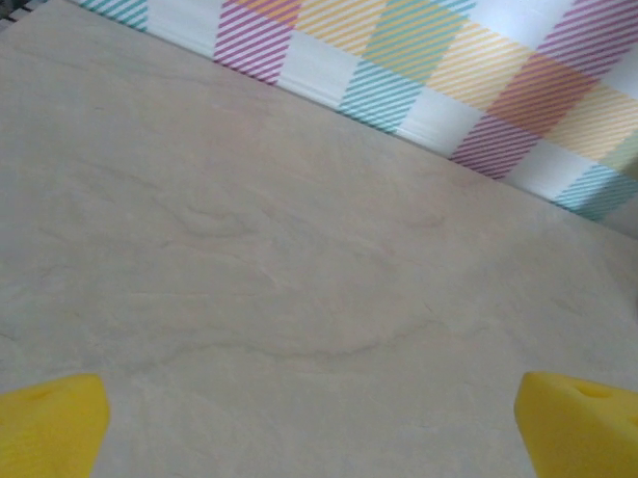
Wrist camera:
Would you say pixel (219, 17) lies more than 210 mm from where the camera is? (yes/no)
yes

Find the depth of pixel (311, 7).
463 mm

How much distance separates the camera from pixel (364, 108)?
548 mm

Is pixel (30, 334) or pixel (371, 212) the nearer one?
pixel (30, 334)

Let me know the depth of pixel (30, 372).
261 mm

